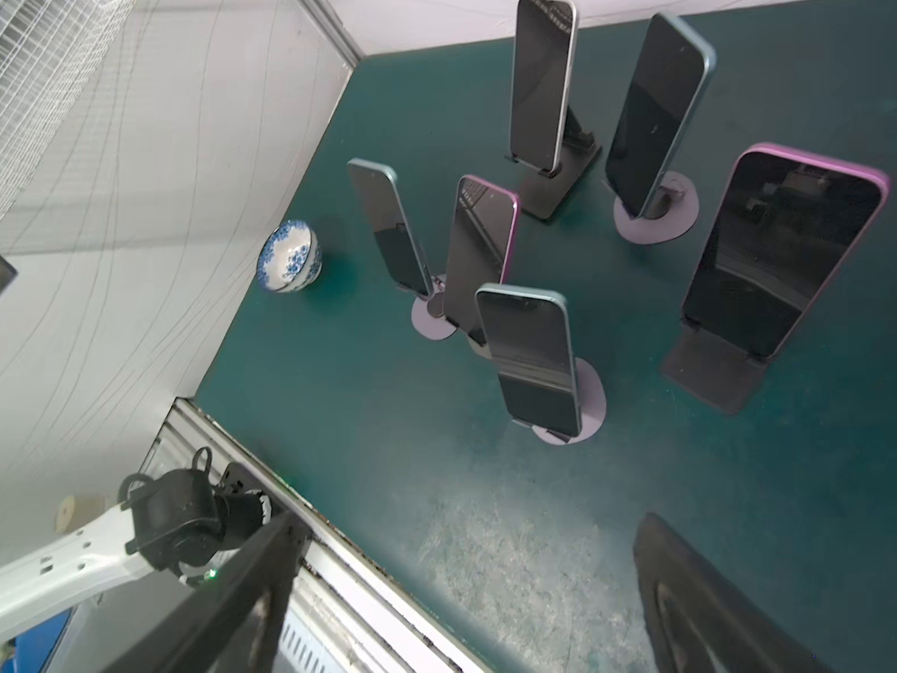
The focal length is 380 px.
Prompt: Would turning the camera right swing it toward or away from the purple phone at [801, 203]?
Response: toward

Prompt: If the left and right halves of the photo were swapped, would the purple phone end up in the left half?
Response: yes

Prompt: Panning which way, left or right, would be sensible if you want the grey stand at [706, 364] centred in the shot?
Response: right

